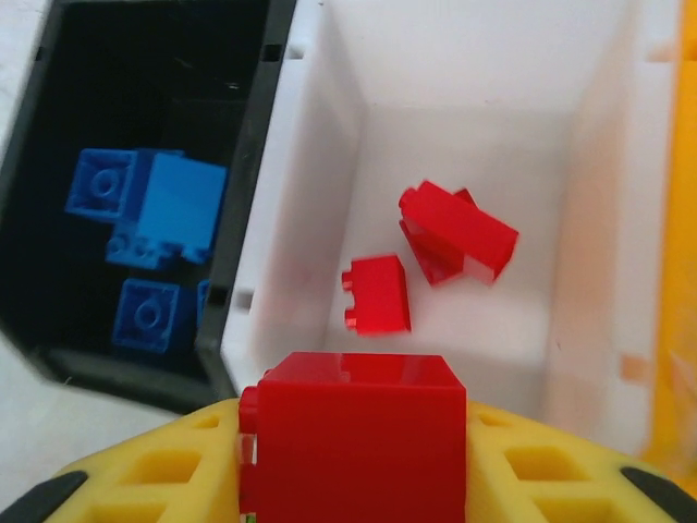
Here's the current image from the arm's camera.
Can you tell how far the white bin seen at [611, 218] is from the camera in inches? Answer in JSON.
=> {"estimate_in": 4.9}
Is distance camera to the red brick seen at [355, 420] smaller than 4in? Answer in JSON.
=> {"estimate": true}
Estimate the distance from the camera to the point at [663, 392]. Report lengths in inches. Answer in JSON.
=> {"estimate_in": 4.1}
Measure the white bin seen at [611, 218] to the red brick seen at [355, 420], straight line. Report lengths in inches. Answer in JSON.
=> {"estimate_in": 3.9}
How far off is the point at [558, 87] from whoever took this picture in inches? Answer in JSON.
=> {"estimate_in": 7.1}
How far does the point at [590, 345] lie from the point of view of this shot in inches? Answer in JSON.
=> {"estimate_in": 5.0}
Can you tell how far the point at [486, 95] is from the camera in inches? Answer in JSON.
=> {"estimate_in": 7.6}
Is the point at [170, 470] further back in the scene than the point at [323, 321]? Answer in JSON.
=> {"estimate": false}
